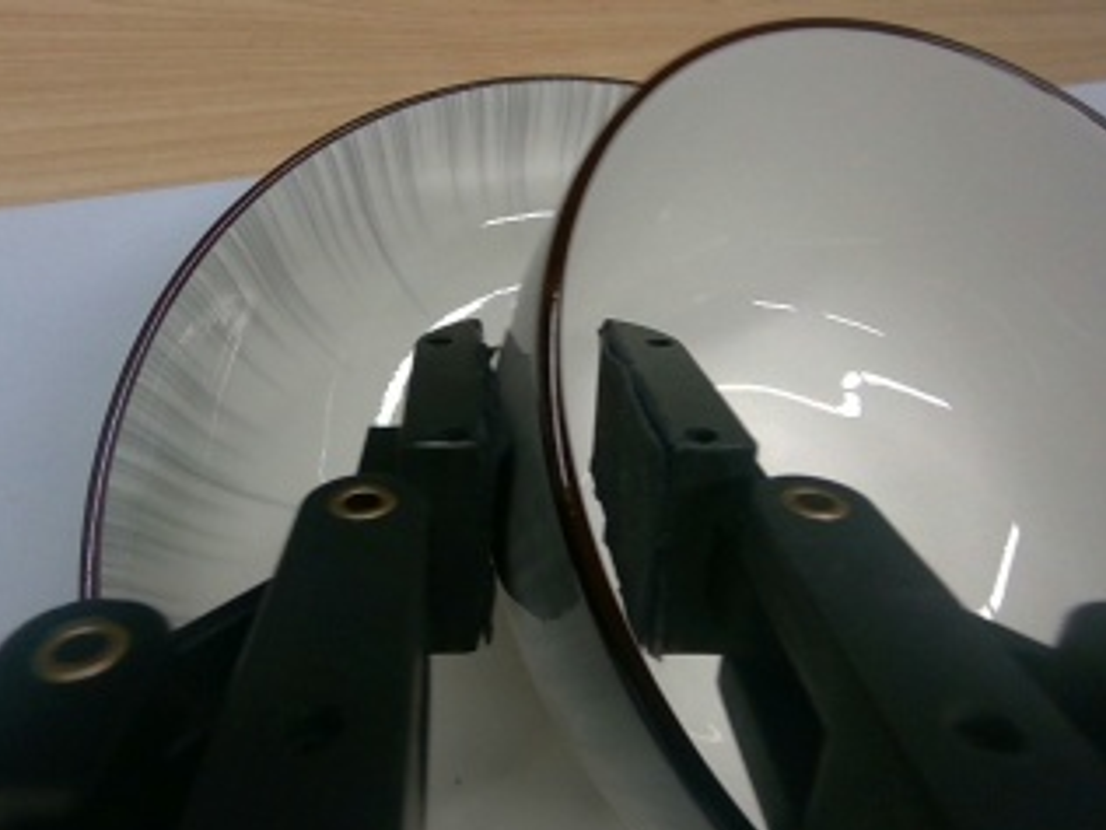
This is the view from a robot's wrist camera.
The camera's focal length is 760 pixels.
Let's figure out how wide the plate is. [mm] Just the number. Answer: 38
how far away is the plate seen at (278, 351) from the bowl seen at (873, 351)
[mm] Just the number. Answer: 119
distance from camera to the plate (mm)? Just the number. Answer: 121
